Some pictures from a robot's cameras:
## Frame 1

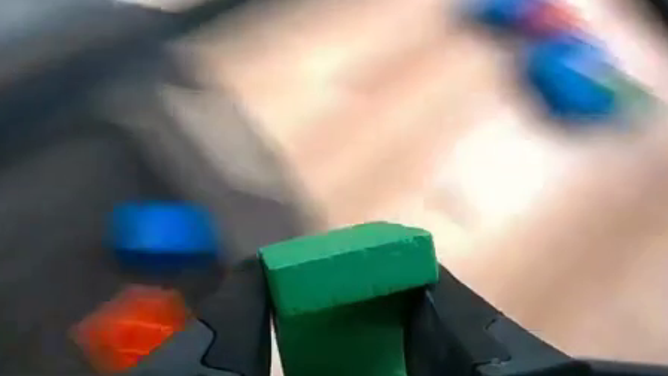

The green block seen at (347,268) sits 8.5 centimetres from the camera.
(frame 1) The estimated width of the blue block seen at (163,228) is 4.4 centimetres.
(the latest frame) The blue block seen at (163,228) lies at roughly 20.7 centimetres from the camera.
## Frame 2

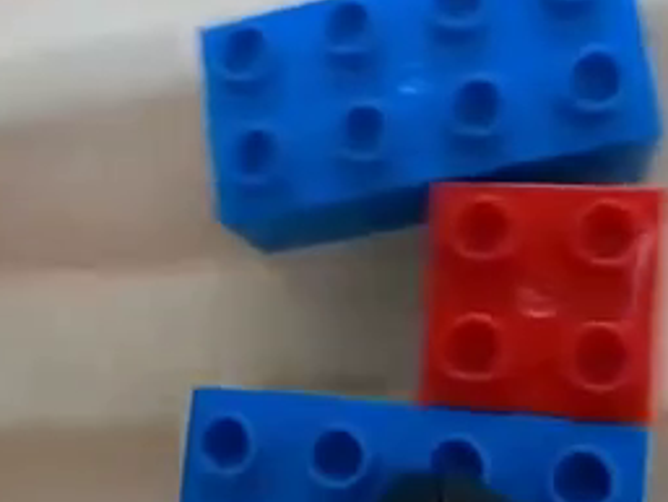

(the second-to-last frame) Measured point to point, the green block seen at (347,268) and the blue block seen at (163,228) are 13.7 centimetres apart.
